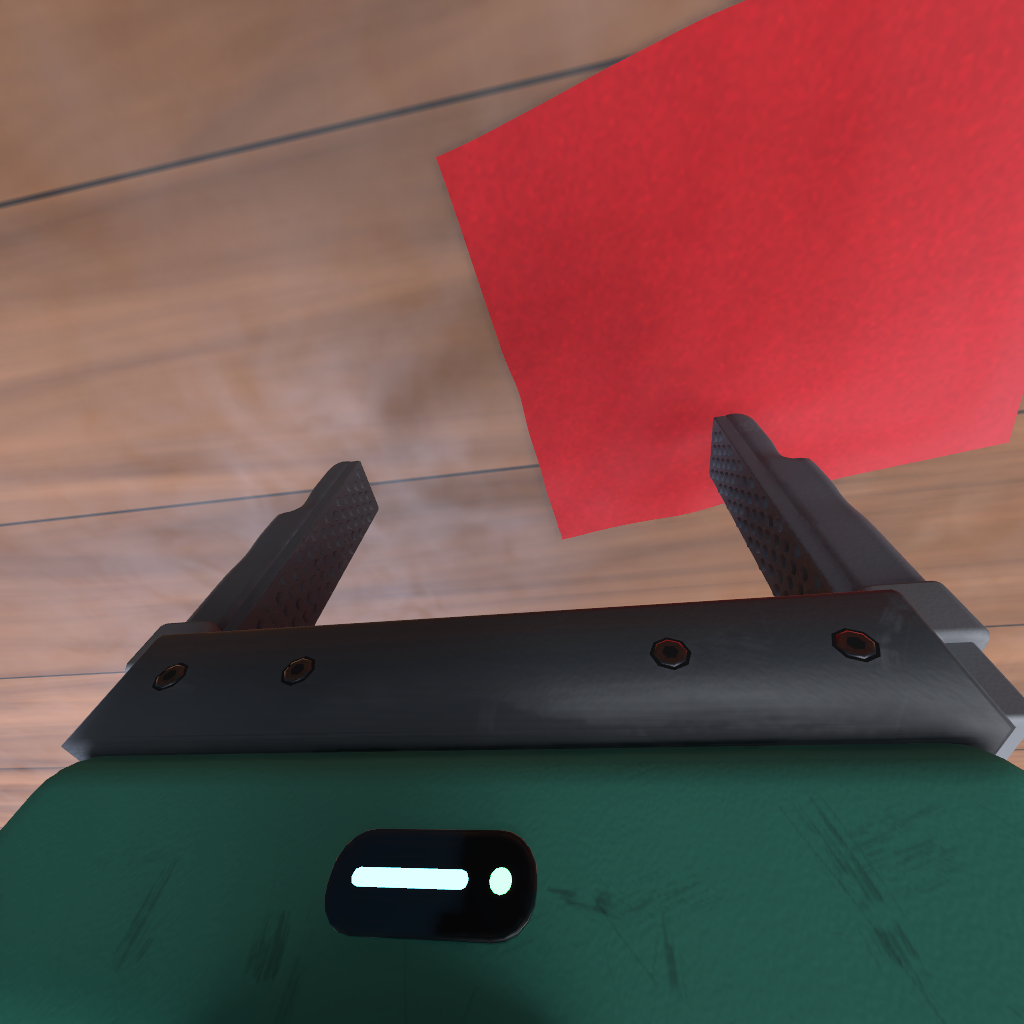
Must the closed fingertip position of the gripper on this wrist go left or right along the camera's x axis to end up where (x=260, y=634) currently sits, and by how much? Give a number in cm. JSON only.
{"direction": "left", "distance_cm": 4.5}

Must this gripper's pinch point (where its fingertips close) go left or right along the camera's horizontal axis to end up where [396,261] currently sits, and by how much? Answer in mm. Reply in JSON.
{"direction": "left", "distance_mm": 41}

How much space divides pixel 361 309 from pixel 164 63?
0.071 meters

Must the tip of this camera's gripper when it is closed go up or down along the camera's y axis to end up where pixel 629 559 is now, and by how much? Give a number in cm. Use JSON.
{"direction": "down", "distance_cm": 3.6}

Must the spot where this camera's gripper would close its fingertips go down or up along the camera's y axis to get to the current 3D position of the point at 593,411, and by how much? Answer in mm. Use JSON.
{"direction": "up", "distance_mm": 21}

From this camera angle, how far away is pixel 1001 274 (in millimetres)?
134

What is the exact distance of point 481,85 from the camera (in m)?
0.119

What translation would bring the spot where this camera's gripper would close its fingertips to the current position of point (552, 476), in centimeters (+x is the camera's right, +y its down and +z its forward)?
(1.0, 0.1, 3.0)

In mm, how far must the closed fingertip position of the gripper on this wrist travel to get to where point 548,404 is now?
28

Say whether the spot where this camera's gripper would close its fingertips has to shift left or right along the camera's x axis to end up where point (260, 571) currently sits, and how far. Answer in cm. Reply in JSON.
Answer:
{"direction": "left", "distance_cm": 6.5}

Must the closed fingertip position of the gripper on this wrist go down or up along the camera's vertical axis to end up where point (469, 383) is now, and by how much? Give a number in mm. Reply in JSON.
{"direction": "up", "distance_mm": 30}

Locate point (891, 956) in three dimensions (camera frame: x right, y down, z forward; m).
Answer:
(0.027, 0.031, 0.033)

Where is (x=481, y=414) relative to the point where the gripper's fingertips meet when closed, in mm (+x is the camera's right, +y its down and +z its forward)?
(-17, -21, 19)

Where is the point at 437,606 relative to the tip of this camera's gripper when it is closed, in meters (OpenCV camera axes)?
(-0.043, 0.061, 0.079)

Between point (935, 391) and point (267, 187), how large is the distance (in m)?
0.218

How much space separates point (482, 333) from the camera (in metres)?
0.154

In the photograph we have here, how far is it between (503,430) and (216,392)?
0.350 ft

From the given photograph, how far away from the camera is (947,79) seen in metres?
0.112

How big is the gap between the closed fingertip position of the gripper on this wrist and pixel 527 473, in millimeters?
32

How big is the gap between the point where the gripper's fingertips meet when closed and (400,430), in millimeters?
56
